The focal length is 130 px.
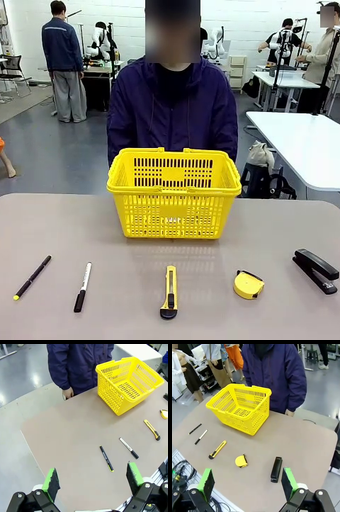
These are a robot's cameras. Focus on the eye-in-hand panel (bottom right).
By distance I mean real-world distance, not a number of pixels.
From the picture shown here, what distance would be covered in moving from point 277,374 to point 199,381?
2.02m

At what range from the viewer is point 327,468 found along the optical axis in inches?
20.46

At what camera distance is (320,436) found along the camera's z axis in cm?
64.1

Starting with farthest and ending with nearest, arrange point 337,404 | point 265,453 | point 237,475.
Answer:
1. point 337,404
2. point 265,453
3. point 237,475

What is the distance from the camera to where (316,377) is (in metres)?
2.67

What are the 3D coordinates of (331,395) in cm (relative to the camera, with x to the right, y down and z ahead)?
(152.6, -65.8, 218.8)

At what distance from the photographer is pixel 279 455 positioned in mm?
628

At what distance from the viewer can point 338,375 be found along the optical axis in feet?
8.58

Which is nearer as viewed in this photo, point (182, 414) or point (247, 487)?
point (247, 487)

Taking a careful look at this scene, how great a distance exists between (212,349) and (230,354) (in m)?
1.08

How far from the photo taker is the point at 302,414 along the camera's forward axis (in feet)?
6.59

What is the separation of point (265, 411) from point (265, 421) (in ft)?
0.26

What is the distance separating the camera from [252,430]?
2.275 feet

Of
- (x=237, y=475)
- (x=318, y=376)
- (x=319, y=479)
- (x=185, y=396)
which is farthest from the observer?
(x=185, y=396)

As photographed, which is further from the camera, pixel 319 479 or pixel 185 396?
pixel 185 396

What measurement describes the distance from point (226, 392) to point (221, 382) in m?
1.54

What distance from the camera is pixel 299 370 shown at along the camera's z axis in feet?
2.29

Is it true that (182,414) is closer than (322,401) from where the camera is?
No

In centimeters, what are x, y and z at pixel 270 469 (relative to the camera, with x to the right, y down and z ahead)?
(7.4, 20.0, 58.7)

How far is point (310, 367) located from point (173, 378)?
424.4cm

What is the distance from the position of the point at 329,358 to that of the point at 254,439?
4378mm

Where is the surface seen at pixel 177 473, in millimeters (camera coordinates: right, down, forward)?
(-615, 357, 818)

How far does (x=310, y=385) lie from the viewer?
250.5 cm
